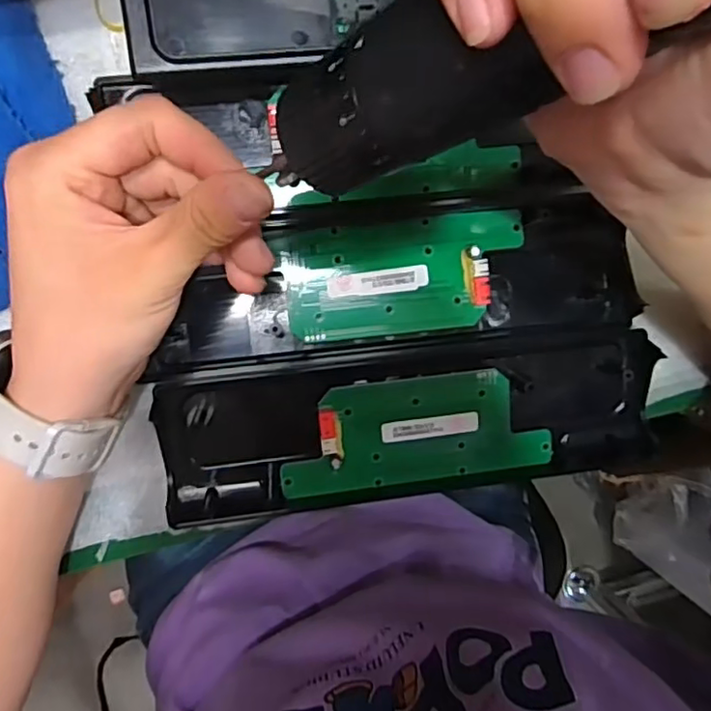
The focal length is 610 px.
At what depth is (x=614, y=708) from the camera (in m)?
0.239

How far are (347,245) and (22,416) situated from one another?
0.156 metres

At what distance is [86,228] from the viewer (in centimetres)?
19.7

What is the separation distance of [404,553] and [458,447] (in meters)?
0.143

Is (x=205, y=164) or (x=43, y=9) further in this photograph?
(x=43, y=9)

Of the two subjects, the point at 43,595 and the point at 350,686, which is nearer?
the point at 43,595

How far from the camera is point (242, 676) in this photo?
0.345 meters

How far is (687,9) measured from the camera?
0.090 m

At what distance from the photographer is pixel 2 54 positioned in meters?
0.269

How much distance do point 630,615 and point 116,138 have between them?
1.143 m

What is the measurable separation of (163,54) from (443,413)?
0.201 metres

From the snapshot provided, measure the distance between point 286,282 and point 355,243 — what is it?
0.038 meters

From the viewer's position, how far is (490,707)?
253 millimetres

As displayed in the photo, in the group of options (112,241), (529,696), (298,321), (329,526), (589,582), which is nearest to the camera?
(112,241)

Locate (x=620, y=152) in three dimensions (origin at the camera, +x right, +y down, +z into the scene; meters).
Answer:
(0.061, -0.047, 0.140)

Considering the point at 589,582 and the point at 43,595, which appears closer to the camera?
the point at 43,595

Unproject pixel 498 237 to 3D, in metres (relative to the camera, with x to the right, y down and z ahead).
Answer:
(0.070, -0.058, 0.298)

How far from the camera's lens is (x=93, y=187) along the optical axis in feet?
0.647

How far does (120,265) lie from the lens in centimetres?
19.8

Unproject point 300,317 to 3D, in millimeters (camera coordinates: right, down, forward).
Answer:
(-26, -18, 290)

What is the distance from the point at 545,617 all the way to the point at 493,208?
20.4 cm

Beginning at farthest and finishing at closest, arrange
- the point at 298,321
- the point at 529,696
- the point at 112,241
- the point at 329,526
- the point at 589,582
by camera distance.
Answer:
the point at 589,582 → the point at 329,526 → the point at 298,321 → the point at 529,696 → the point at 112,241

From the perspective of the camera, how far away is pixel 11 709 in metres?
0.287
